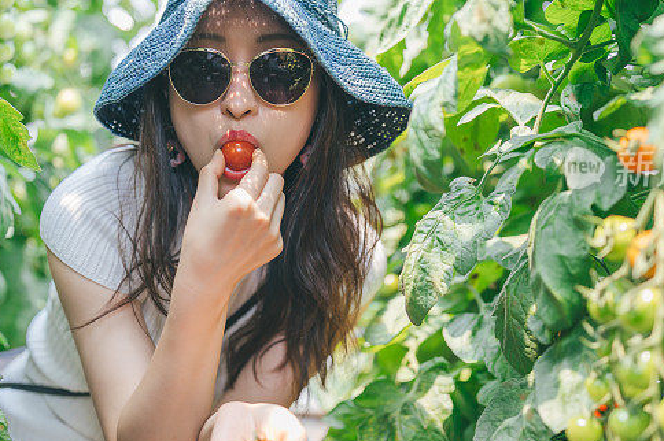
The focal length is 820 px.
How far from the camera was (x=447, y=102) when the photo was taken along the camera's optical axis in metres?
0.87

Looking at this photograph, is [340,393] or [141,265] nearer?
[141,265]

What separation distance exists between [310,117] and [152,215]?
0.90 ft

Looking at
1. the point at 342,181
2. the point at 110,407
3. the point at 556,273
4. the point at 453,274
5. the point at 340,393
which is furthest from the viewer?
the point at 340,393

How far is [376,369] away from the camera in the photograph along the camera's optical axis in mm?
1558

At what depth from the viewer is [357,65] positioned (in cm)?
120

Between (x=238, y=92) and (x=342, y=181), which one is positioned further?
(x=342, y=181)

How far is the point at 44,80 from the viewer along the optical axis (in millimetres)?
2047

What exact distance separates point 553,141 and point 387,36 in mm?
507

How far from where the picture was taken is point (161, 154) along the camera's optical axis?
122 centimetres

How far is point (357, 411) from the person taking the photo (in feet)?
4.24

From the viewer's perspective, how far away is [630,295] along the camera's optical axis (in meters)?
0.60

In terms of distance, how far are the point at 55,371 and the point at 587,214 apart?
3.12 ft

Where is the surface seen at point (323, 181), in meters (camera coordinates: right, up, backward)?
(-0.01, 0.06, -1.29)

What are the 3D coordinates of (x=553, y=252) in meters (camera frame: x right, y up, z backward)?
(0.19, -0.03, -0.70)

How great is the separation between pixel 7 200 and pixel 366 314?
91cm

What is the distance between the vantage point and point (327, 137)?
126 cm

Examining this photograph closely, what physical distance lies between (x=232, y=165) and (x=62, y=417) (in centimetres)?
53

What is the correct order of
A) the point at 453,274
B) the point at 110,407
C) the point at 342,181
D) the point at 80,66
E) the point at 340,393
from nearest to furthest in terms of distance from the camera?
1. the point at 453,274
2. the point at 110,407
3. the point at 342,181
4. the point at 340,393
5. the point at 80,66

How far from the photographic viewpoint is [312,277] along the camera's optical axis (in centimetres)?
130

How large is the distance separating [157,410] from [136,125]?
0.54 meters

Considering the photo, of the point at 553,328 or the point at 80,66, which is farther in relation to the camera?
the point at 80,66

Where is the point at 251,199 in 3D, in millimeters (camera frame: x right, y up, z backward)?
(-101, 27, -1035)
